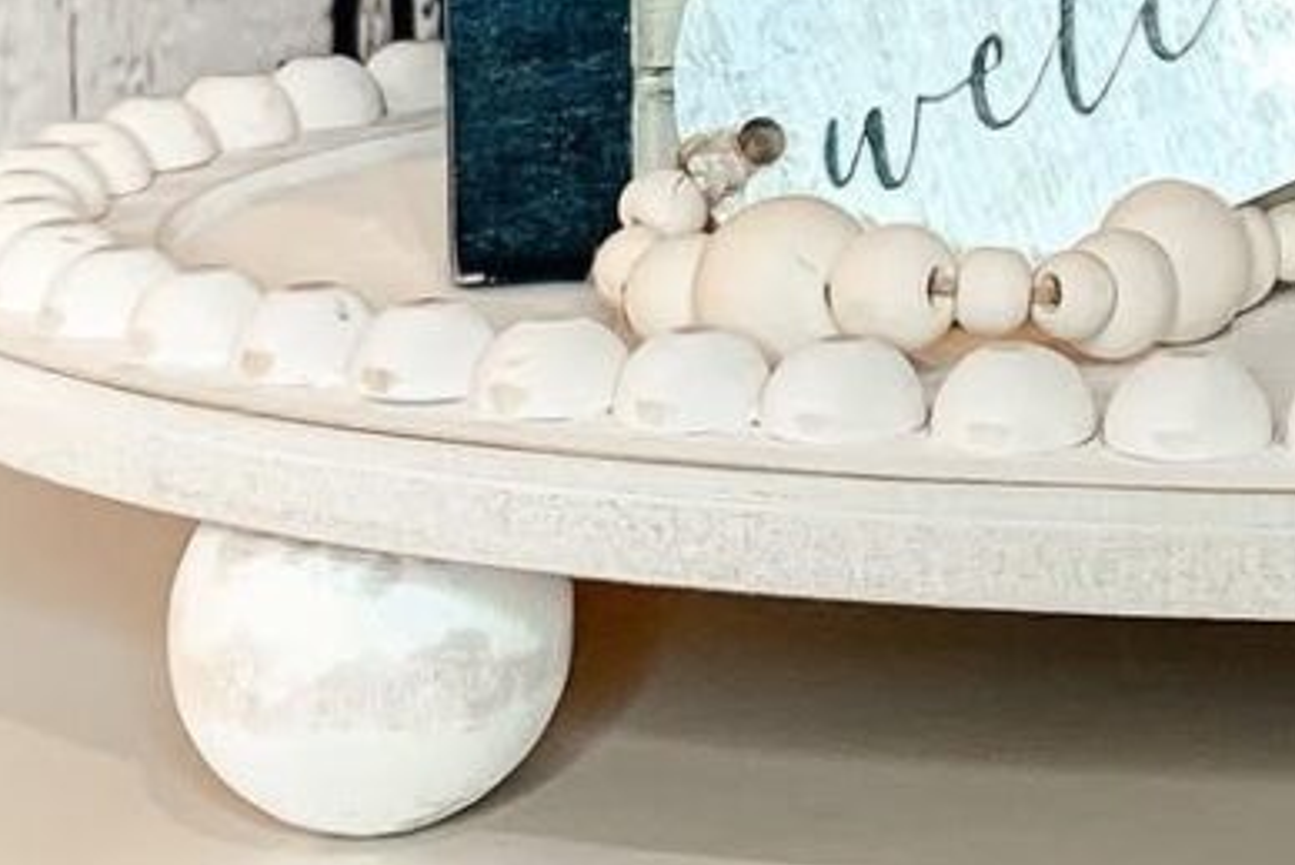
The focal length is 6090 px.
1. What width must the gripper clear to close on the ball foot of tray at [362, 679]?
Just about 39 millimetres.
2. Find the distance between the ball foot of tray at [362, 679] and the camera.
Maybe 609 millimetres.
